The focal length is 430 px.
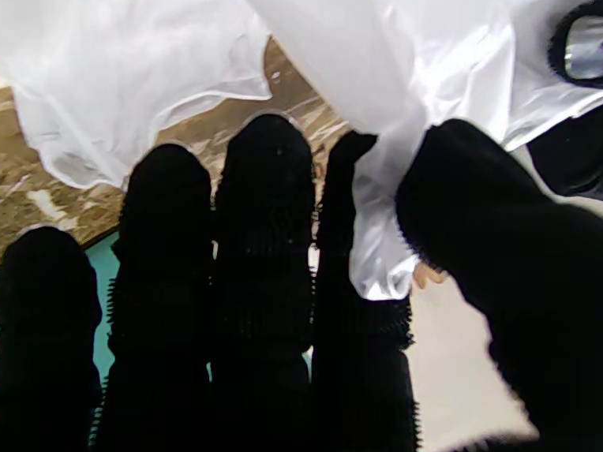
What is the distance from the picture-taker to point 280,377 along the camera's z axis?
0.298 feet

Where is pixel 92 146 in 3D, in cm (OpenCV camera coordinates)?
(-6.6, -2.5, 13.1)

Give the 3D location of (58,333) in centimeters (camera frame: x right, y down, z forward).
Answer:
(-5.7, 2.5, 9.4)

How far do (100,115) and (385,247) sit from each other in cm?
9.6

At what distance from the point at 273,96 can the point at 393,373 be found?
0.537 ft

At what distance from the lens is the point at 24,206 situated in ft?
0.495

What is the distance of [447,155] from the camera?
0.266 feet

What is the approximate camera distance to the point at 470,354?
25.40 inches

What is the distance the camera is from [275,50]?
0.636 ft

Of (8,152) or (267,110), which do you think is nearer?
(8,152)

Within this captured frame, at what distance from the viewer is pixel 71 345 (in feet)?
0.313

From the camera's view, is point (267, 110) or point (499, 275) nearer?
point (499, 275)

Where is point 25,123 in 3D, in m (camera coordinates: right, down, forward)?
(-0.082, -0.031, 0.120)

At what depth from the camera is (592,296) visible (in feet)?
0.191

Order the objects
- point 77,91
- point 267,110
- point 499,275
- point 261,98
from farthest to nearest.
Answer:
point 267,110
point 261,98
point 77,91
point 499,275

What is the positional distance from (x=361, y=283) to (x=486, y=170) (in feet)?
0.129

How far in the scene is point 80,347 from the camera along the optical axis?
0.097 m

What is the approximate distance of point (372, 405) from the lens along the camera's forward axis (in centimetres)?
9.4

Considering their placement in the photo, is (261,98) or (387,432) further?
(261,98)

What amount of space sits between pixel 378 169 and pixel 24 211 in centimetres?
13.4

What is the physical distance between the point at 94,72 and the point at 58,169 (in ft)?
0.109

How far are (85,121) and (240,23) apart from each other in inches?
2.77

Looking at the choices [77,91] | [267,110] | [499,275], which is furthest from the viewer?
[267,110]
